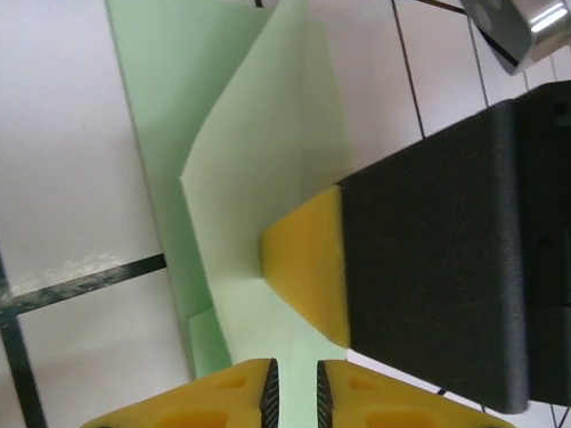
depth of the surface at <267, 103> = 15.8 centimeters.
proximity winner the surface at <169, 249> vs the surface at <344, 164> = The surface at <169, 249>.
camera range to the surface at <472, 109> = 28.6 centimeters.
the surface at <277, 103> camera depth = 16.2 centimeters.
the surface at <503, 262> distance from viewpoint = 8.2 centimeters.
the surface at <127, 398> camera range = 11.1 centimeters.
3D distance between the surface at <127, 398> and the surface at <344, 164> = 11.8 centimeters.
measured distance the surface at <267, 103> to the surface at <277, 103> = 0.5 centimeters.
